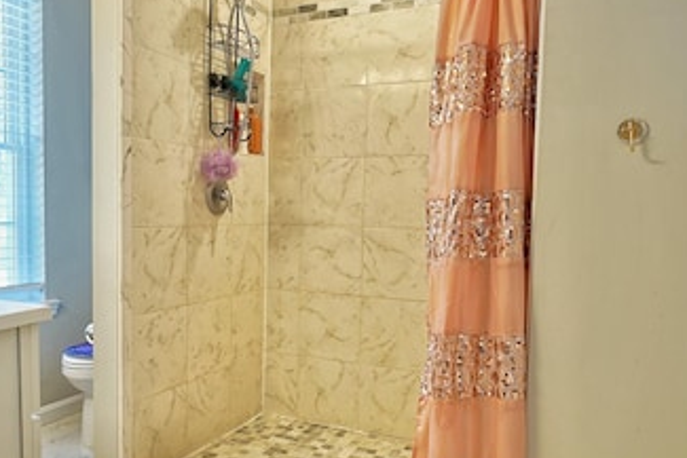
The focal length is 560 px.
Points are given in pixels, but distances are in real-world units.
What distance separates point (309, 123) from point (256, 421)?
1513 mm

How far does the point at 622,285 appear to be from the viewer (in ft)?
4.57

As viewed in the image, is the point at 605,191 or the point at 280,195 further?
the point at 280,195

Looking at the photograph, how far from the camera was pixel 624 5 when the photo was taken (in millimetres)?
1380

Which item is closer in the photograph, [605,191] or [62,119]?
[605,191]

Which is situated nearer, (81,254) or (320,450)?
(320,450)

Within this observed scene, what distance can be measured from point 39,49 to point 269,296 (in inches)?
66.2

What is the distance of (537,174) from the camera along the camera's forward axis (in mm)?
1463

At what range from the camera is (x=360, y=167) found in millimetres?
2642

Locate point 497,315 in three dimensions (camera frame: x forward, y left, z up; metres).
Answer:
(1.49, -0.40, -0.23)

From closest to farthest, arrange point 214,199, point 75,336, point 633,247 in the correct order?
point 633,247, point 214,199, point 75,336

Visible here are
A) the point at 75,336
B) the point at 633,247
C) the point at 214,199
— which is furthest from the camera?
the point at 75,336

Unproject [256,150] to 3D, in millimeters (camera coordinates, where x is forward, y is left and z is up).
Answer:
(2697, 429, 374)

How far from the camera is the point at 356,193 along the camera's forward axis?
266 cm

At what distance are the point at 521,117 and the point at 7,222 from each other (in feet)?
8.00

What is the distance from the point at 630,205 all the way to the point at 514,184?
273mm

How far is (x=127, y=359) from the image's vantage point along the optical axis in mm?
2024

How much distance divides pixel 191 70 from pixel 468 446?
1.77 meters

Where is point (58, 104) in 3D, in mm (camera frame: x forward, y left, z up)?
(2785, 1464, 632)

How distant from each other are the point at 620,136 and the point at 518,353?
1.93 feet

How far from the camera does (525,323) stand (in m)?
1.48

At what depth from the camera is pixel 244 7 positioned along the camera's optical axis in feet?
8.46

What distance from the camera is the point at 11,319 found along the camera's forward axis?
1012 mm
